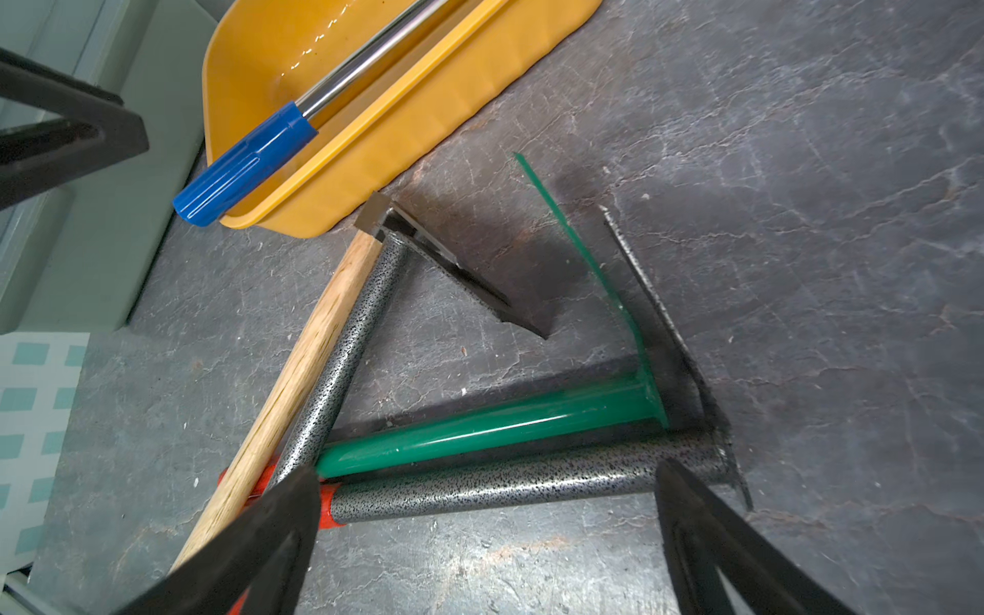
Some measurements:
lateral gap to the green hoe at 479,426 = 0.004 metres left
the green hoe at 479,426 distance along gripper axis = 0.083 metres
